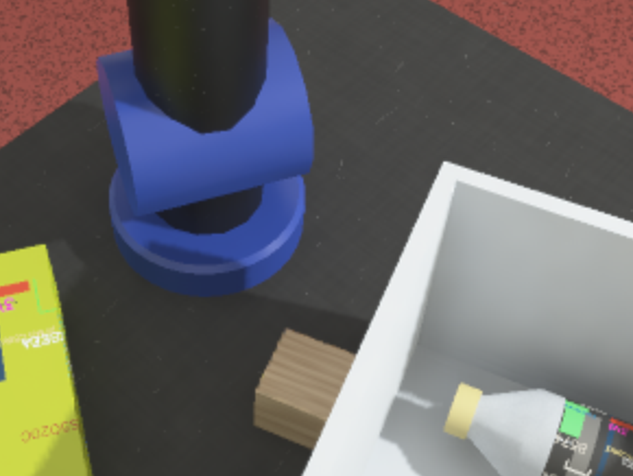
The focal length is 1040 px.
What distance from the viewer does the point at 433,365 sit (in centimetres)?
67.4

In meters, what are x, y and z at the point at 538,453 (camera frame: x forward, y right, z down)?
(0.589, 0.119, 0.116)

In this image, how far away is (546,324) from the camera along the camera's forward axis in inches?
24.11

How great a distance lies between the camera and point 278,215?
69.8 centimetres

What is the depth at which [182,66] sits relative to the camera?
0.554m

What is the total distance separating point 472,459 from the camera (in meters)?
0.639

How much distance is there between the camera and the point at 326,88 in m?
0.818

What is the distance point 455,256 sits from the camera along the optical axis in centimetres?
59.7

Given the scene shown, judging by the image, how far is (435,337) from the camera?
0.668m

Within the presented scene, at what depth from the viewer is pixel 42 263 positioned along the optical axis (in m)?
0.643
